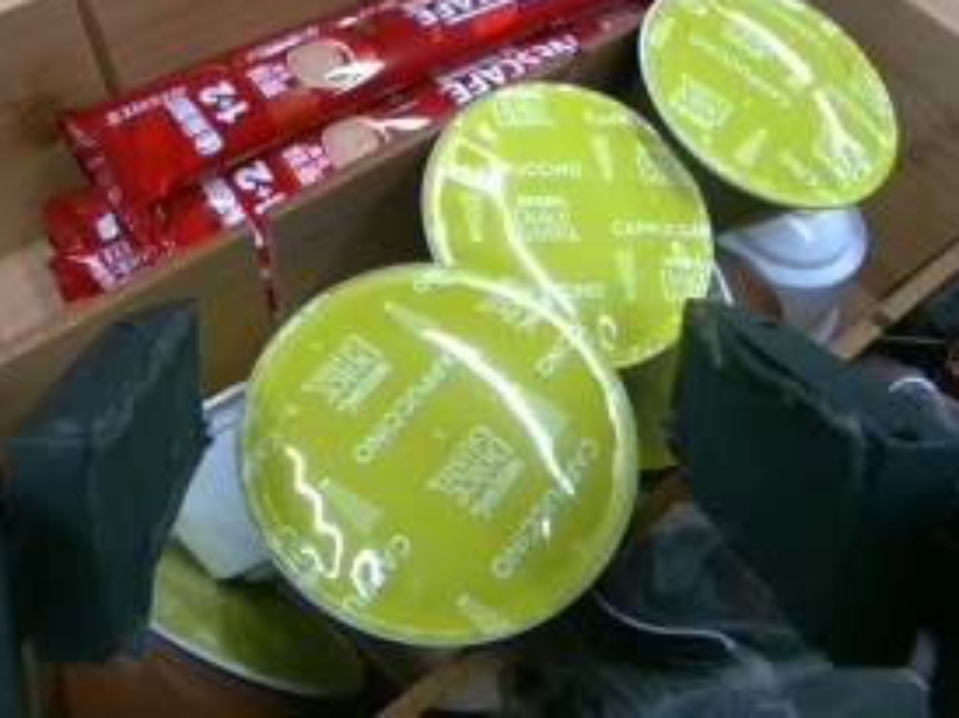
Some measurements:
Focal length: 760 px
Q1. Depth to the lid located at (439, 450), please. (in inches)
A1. About 3.9 inches.

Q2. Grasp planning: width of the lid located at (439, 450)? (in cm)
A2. About 5.1 centimeters.

